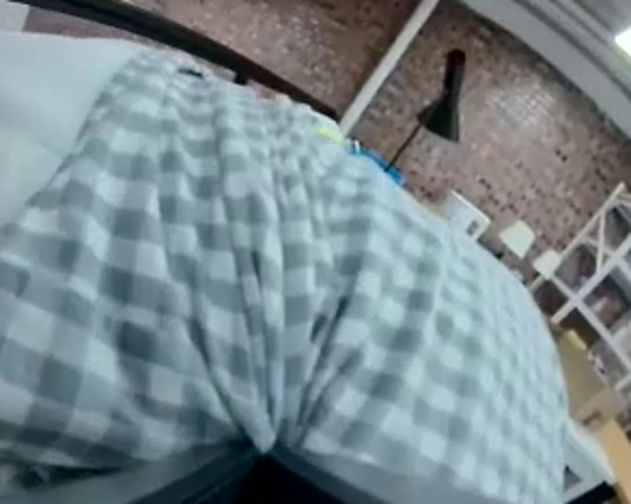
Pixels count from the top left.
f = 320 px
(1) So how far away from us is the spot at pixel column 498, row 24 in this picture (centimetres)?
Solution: 230.6 centimetres
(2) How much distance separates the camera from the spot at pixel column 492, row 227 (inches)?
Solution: 107.0 inches
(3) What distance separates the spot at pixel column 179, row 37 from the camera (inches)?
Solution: 36.3 inches
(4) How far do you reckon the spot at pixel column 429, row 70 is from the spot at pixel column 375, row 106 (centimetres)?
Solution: 54.9 centimetres
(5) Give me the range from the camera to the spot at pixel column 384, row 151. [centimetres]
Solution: 284.5 centimetres
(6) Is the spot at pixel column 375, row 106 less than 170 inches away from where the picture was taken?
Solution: Yes
